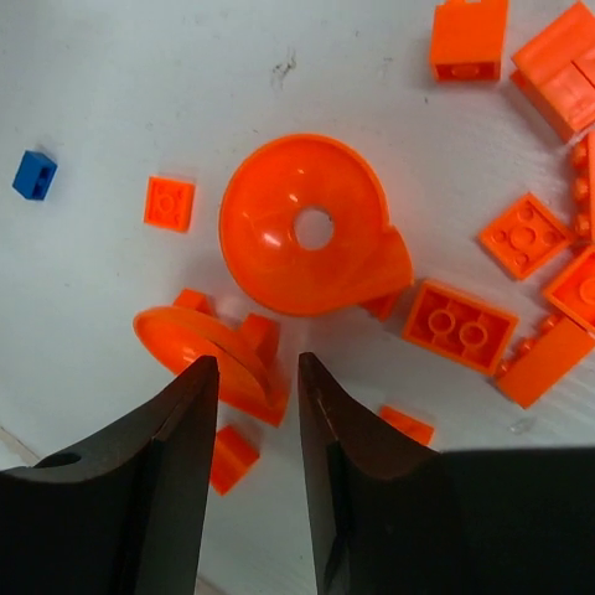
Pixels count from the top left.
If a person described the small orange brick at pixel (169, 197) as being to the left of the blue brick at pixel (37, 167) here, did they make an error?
Yes
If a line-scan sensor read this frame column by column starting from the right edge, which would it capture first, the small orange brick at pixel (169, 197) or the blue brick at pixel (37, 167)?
The small orange brick
